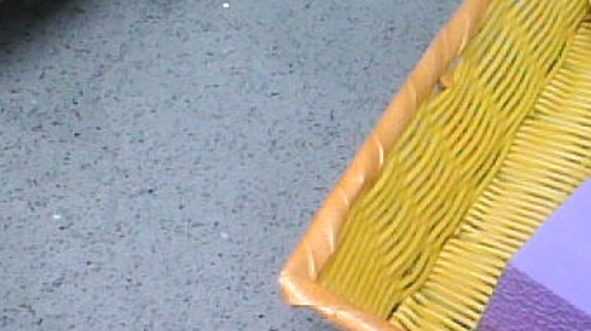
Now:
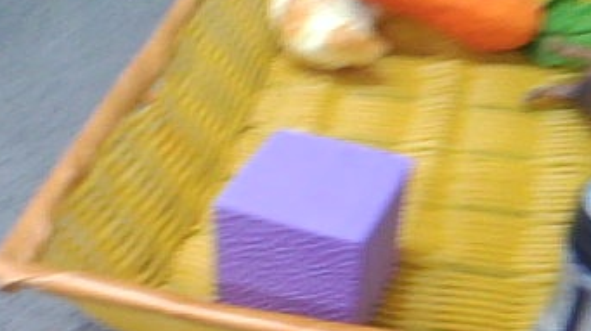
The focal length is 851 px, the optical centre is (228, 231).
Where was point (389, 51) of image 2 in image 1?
out of view
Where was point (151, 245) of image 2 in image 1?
[418, 247]
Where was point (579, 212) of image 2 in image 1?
out of view
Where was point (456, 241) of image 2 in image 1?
out of view
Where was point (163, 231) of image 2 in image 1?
[432, 232]
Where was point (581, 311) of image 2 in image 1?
out of view
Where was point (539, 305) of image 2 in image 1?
out of view
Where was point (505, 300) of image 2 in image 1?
out of view
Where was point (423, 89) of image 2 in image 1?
out of view
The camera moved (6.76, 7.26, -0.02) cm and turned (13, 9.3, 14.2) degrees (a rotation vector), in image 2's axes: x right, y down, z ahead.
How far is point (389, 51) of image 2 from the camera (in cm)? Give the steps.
In image 1: out of view, so can't triangulate
Depth ~ 52.1 cm
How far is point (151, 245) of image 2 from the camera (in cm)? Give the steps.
In image 1: (418, 247)
Lens distortion: small
Corrected for the turn = (418, 247) rotated by (-13, -9.3, -14.2) degrees = (303, 409)
Parallax in y = 409 - 245 = 164 px
Pixels from centre = 409 - 231 = 178 px
Depth = (focal length * move down - pixels from centre * move ahead) / parallax = (851 * 7.26 - 178 * (-0.02)) / 164 = (6178.26 - (-3.56)) / 164 = 6181.82 / 164 = 37.7 cm
